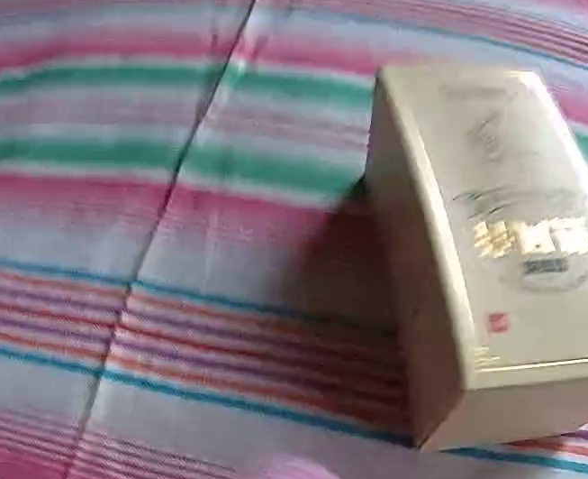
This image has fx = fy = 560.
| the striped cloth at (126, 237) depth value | 182 millimetres |
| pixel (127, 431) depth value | 146 millimetres |
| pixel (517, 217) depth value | 124 millimetres |
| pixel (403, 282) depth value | 150 millimetres |
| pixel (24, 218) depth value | 189 millimetres |
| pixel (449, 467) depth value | 140 millimetres |
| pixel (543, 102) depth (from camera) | 147 millimetres |
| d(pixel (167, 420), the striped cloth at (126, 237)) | 66 millimetres |
